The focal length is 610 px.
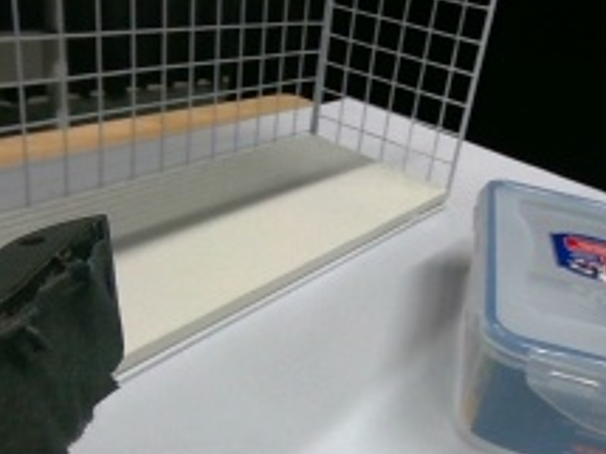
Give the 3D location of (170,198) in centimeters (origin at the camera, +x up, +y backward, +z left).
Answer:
(2.0, -44.0, 9.2)

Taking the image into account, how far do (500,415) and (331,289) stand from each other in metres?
0.148

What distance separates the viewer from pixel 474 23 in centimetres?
78.3

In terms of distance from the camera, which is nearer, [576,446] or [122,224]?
[576,446]

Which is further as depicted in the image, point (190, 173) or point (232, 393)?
point (190, 173)

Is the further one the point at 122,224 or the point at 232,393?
the point at 122,224

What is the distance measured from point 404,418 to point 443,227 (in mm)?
226

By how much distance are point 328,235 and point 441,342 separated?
0.113m

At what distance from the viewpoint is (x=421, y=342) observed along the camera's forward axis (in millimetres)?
351

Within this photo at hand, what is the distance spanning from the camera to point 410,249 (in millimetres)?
447

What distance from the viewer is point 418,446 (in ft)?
0.918

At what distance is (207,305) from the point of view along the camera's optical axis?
336mm

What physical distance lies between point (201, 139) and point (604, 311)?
0.376m

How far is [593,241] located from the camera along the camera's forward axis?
0.336m

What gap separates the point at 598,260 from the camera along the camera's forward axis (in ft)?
1.037

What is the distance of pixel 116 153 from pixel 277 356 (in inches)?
10.11

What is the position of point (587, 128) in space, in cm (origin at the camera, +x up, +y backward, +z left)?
(12.6, -74.6, -36.3)

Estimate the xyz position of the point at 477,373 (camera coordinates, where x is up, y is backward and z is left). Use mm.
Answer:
(-65, -265, -77)

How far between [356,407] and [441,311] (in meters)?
0.109

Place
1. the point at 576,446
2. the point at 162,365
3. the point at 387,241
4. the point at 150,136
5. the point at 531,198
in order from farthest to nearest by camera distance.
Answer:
the point at 150,136, the point at 387,241, the point at 531,198, the point at 162,365, the point at 576,446

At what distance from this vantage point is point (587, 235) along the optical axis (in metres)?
0.343

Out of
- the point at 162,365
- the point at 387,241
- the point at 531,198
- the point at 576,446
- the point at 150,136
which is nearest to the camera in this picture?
the point at 576,446

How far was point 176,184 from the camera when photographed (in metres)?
0.460
